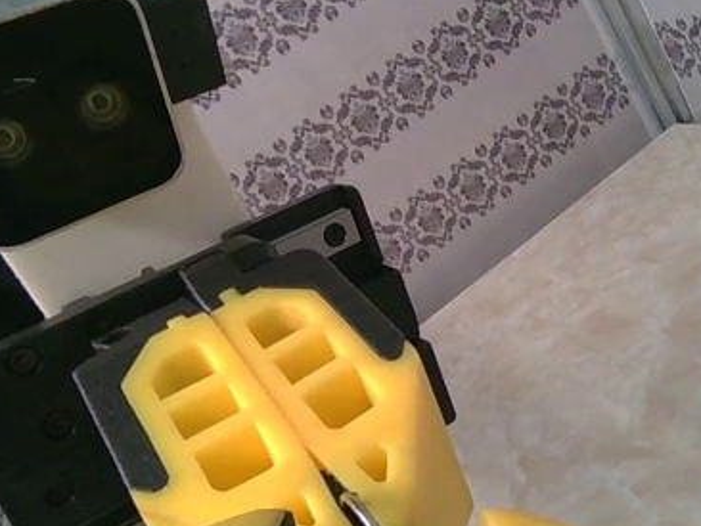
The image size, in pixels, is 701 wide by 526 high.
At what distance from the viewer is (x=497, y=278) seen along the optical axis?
0.773m

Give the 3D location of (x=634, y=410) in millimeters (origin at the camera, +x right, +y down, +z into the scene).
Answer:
(192, 99, 499)

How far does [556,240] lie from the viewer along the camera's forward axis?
77.0 cm

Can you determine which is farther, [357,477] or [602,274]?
[602,274]

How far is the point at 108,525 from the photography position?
170 mm

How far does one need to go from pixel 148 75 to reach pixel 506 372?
52.9 cm

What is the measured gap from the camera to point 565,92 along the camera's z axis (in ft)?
2.760

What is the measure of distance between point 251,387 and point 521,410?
1.578 feet

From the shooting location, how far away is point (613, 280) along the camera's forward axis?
0.641m

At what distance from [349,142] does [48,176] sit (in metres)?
0.660

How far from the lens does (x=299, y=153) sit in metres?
0.778

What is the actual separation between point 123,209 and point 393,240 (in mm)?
675

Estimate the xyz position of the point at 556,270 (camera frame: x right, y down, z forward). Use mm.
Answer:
(198, 7, 718)

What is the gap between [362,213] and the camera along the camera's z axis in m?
0.190

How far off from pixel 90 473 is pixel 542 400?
0.457m

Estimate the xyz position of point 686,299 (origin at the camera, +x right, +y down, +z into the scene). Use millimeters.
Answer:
(256, 28, 562)

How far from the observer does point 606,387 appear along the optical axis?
536 millimetres

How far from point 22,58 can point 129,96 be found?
20 millimetres

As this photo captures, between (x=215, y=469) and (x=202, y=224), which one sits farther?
(x=202, y=224)

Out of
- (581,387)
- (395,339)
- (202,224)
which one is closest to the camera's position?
(395,339)

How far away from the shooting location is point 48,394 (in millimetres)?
153

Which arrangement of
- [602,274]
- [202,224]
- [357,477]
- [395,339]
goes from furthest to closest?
[602,274], [202,224], [395,339], [357,477]

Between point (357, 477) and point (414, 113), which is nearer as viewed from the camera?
point (357, 477)
